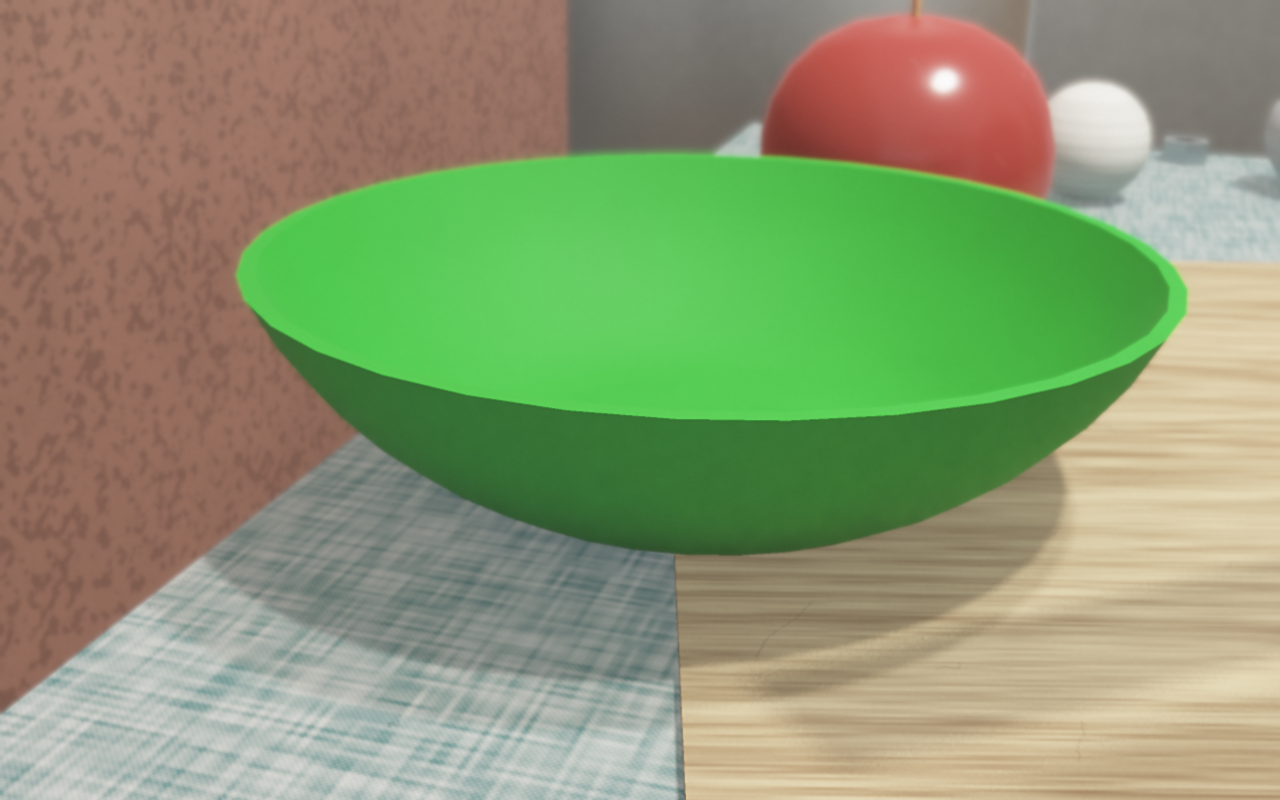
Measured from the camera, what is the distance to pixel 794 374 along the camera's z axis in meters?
0.314

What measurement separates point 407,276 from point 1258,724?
185 millimetres

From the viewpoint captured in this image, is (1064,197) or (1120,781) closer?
(1120,781)

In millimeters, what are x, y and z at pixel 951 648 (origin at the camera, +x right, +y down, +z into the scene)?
(47, 38, 218)

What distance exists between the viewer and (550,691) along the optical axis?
0.210m

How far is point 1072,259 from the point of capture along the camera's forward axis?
0.288 meters

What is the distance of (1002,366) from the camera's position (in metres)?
0.287

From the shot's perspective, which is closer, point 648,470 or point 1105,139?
point 648,470

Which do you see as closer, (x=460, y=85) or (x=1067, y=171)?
(x=1067, y=171)

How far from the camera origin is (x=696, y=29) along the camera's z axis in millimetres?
1857

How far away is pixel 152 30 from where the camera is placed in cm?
36.2

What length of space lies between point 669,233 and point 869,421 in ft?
0.508

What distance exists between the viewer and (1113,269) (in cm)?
27.5

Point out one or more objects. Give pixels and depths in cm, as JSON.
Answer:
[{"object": "nut", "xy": [1185, 150], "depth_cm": 55.5}]

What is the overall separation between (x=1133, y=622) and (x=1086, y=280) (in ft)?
0.266

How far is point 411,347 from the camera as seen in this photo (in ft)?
0.960

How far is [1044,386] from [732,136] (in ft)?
5.669

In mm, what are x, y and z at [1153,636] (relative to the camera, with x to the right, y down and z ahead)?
(79, 36, 222)
